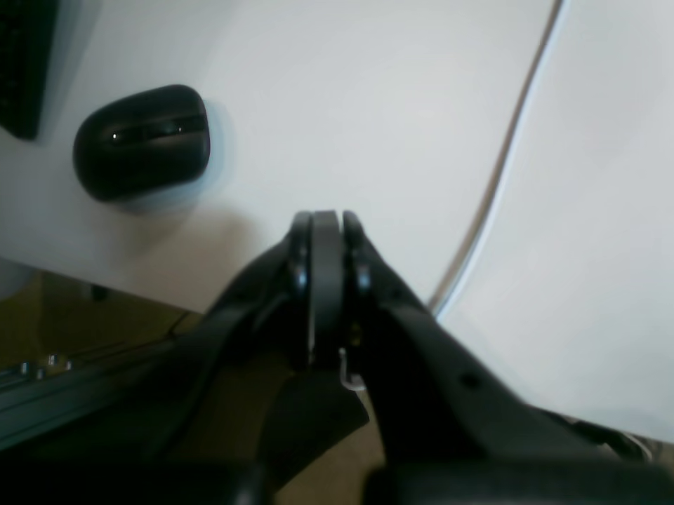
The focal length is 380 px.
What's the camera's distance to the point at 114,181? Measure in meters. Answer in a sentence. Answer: The camera sees the point at 114,181 at a depth of 0.234m.
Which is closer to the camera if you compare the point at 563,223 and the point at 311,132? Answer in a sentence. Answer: Of the point at 563,223 and the point at 311,132, nearest the camera position is the point at 563,223.
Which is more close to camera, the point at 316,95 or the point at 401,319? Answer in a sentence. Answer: Comparing the point at 316,95 with the point at 401,319, the nearer to the camera is the point at 401,319.
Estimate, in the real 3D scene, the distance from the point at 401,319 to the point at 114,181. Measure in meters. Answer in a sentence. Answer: A straight line from the point at 401,319 to the point at 114,181 would be 0.226m long.
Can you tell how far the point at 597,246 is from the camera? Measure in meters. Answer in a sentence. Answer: The distance between the lens and the point at 597,246 is 0.165m.
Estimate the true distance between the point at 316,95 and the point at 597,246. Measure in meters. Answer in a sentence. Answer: The actual distance between the point at 316,95 and the point at 597,246 is close to 0.153m.
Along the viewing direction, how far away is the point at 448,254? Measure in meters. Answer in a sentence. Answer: Relative to the camera, the point at 448,254 sits at a depth of 0.185m.
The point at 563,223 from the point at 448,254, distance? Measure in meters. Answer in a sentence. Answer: Measured point to point, the point at 563,223 and the point at 448,254 are 0.050m apart.
